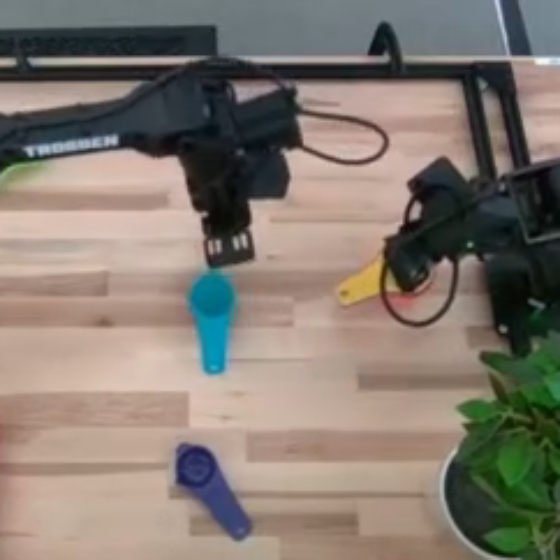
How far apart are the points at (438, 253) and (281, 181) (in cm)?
19.7
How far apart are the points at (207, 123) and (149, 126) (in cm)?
5.6
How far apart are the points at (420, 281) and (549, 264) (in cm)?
21.1
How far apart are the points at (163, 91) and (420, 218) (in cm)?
38.3
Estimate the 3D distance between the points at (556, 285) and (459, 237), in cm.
27.2
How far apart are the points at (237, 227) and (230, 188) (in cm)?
4.5
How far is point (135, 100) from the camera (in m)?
0.718
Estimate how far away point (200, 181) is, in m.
0.815
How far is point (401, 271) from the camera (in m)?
0.799
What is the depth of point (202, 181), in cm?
81.4
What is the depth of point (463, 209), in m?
0.703
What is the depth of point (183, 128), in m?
0.701
